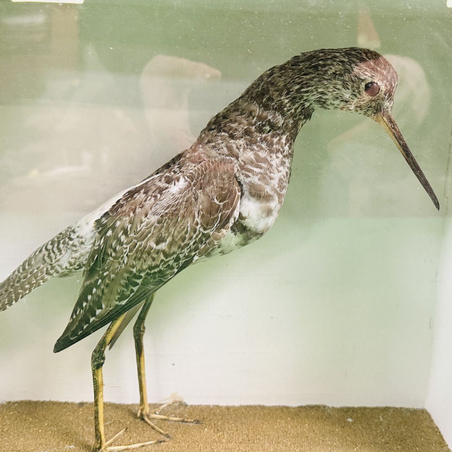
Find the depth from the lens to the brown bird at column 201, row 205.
~10.2 inches.
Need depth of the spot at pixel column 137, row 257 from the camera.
~10.5 inches.
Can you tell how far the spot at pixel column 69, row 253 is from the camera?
~11.3 inches.
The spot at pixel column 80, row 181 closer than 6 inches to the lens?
No.
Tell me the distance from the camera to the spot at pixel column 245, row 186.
~10.5 inches.
